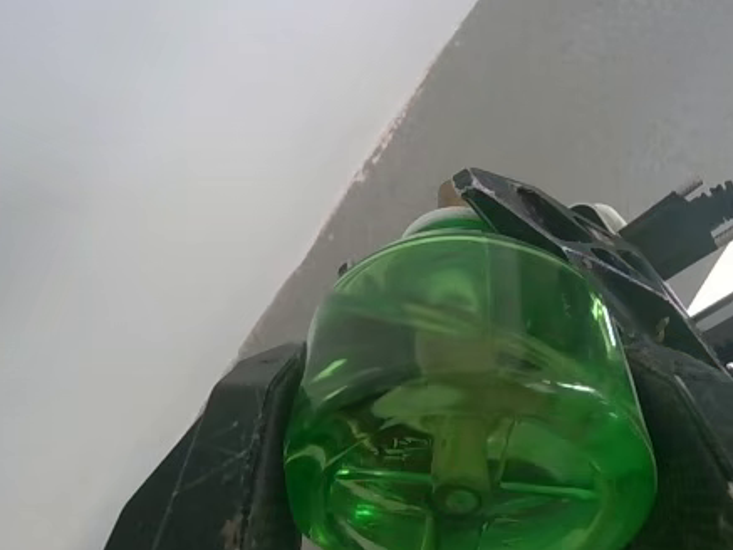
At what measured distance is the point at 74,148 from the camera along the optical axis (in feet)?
0.791

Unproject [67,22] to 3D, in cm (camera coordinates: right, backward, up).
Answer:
(-9.0, -20.5, 7.6)

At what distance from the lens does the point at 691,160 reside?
0.664 metres

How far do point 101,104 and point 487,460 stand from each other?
21.5 centimetres

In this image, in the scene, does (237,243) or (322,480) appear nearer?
(322,480)

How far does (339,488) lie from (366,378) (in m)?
0.015

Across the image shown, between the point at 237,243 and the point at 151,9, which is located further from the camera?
the point at 237,243

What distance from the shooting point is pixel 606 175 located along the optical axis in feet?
2.134

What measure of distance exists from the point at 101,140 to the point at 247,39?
9.2 cm

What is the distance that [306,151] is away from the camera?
0.466m

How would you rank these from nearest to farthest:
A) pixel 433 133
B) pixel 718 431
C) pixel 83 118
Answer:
1. pixel 718 431
2. pixel 83 118
3. pixel 433 133

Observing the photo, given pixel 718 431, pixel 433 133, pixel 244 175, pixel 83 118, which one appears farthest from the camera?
pixel 433 133

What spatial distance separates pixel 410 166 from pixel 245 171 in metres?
0.269

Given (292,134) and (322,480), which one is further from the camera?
(292,134)

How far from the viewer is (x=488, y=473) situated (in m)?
0.074

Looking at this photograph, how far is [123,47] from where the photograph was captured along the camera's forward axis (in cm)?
23.5

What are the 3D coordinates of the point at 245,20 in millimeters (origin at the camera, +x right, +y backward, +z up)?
(-54, -301, 113)

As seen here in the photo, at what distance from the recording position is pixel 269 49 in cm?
33.4

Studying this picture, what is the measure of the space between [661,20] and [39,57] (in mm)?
635

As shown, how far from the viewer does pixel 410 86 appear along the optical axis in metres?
0.624

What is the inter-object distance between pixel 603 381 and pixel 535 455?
11mm

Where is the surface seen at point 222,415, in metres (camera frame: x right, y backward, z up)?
(-0.016, -0.074, -0.016)

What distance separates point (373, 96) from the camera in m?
0.539
